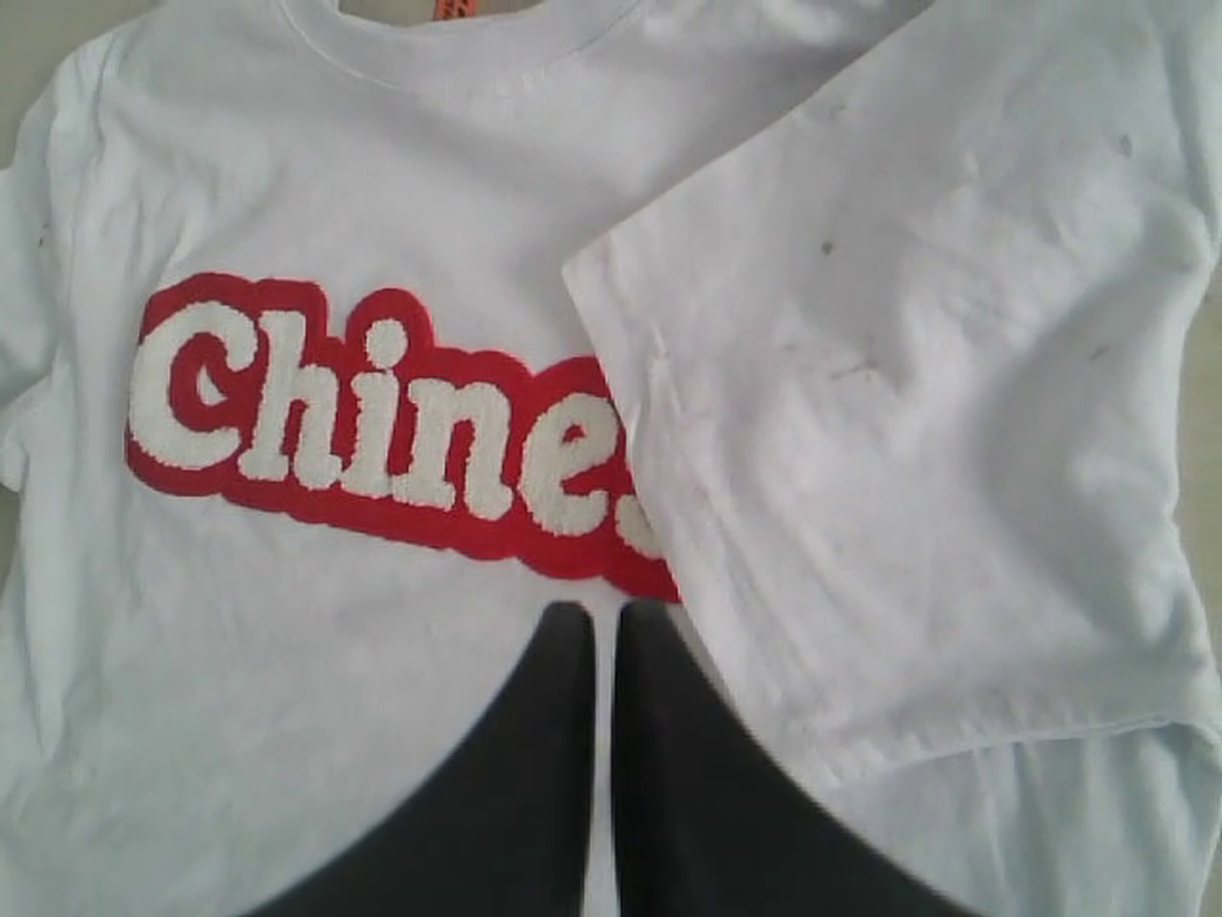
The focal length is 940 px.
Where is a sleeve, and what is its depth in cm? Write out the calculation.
Position in the image: (888, 339)
Opposite edges: (613, 394), (1177, 394)
Size in the image = 1177 − 613 = 564 px
Actual size ≈ 14.4 cm
Depth = focal length × actual size ÷ size in the image = 940 × 14.4 ÷ 564 = 24.0 cm
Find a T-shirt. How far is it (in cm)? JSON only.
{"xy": [770, 316], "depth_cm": 26.1}
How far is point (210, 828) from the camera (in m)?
0.346
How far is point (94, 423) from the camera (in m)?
0.407
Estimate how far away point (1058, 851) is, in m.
0.218
